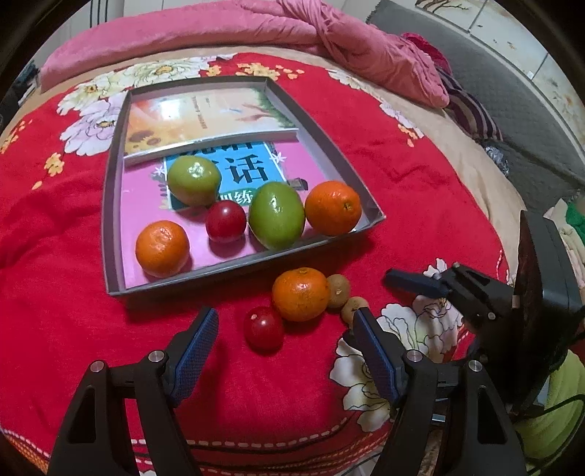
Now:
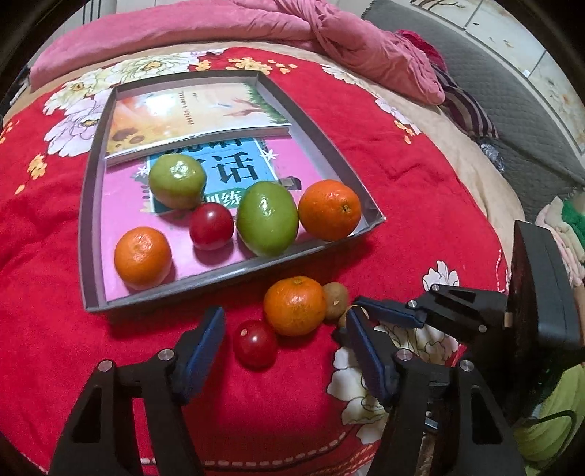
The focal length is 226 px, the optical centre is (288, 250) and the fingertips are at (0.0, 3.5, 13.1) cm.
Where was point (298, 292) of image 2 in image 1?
[303, 280]
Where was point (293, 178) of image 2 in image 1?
[300, 180]
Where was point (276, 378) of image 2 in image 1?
[282, 363]
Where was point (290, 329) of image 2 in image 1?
[295, 314]
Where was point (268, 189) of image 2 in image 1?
[277, 189]
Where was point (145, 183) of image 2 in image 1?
[162, 182]
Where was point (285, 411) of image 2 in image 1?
[289, 396]
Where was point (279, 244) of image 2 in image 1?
[286, 238]
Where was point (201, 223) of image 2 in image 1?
[216, 218]
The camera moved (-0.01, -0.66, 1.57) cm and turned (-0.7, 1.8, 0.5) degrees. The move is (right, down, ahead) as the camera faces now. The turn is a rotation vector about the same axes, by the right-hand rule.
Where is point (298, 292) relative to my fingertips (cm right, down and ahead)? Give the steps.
In image 1: (303, 280)
Lens distortion: small
With the camera's turn undone = (303, 280) rotated by (0.7, -1.8, -0.5) degrees = (296, 277)
Disparity in y = 277 − 292 = -15 px
Pixels from centre = 277 − 250 = 27 px
Depth = (focal length × move down − pixels from centre × move ahead) ÷ disparity = (226 × (-0.66) − 27 × 1.57) ÷ (-15) = (-149.16 − 42.39) ÷ (-15) = -191.55 ÷ (-15) = 12.8 cm
Right of the camera = (x − centre x) × depth ÷ focal length = (298 − 288) × 12.8 ÷ 226 = 0.6 cm
Down from the camera = (y − centre y) × depth ÷ focal length = (292 − 250) × 12.8 ÷ 226 = 2.4 cm
Offset = (right, down, depth) − fingertips = (0.6, 2.4, 12.8) − (0.0, 3.5, 13.1) = (0.6, -1.1, -0.3) cm
Would closing now pinch that exact spot? maybe
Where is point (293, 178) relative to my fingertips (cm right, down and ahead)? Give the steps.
In image 1: (300, 180)
Lens distortion: small
With the camera's turn undone = (300, 180) rotated by (0.7, -1.8, -0.5) degrees = (292, 177)
Disparity in x = 292 − 293 = -1 px, too small to triangulate
Estimated depth ≈ 21.1 cm
Right of the camera ≈ 0.6 cm
Down from the camera ≈ -6.9 cm
Offset = (right, down, depth) − fingertips = (0.6, -6.9, 21.1) − (0.0, 3.5, 13.1) = (0.6, -10.4, 8.0) cm
Would closing now pinch that exact spot? no
